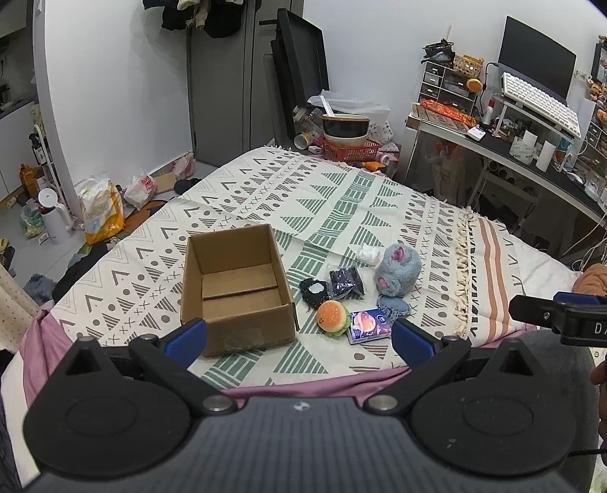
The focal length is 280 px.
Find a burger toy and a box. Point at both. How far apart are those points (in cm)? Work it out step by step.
Burger toy: at (332, 315), depth ≈ 43.8 cm
Box: at (235, 280), depth ≈ 52.5 cm
Offset in the image plane ≈ 18.0 cm
Depth offset = 52.5 - 43.8 = 8.7 cm
Total distance = sqrt(offset in the image plane^2 + depth offset^2) = sqrt(18.0^2 + 8.7^2) = 20.0 cm
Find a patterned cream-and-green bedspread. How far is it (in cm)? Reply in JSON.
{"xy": [323, 209], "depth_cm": 70.9}
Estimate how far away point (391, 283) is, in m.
0.479
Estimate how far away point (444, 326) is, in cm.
45.6
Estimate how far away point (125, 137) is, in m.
1.258
